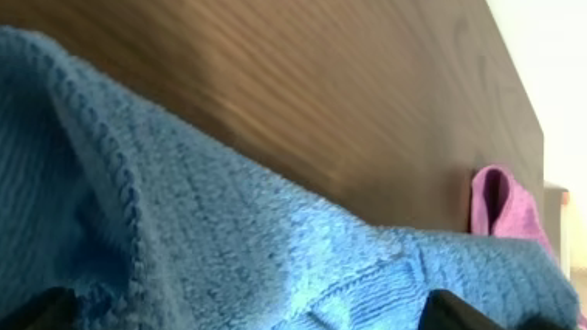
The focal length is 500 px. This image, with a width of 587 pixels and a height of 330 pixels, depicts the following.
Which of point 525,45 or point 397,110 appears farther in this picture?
point 525,45

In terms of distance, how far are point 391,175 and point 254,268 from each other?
20.4 centimetres

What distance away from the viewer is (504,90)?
0.61 meters

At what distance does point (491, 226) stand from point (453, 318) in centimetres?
42.6

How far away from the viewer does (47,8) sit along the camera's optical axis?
11.9 cm

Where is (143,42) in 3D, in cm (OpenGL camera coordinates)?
(-4.5, 3.7, -14.6)

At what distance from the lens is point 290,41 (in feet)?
0.71

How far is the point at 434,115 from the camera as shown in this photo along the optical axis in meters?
0.39

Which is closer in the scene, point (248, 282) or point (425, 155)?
point (248, 282)

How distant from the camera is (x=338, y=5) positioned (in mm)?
254

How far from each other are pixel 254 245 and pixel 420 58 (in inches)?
10.71

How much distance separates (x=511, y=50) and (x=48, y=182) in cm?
65.2

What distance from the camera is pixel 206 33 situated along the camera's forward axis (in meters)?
0.17

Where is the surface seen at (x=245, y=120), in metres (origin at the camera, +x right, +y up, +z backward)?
(-0.019, 0.017, -0.190)

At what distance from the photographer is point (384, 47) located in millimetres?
305

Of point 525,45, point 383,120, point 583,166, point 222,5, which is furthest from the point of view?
point 583,166

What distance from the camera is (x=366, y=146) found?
0.931 feet

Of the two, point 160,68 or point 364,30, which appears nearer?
point 160,68

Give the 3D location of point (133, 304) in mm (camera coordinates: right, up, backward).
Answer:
(-30, -26, -92)

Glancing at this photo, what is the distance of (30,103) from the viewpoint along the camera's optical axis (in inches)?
3.54

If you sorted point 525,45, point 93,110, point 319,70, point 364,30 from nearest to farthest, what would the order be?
1. point 93,110
2. point 319,70
3. point 364,30
4. point 525,45

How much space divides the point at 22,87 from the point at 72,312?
43 mm

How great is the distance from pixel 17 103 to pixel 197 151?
0.139ft
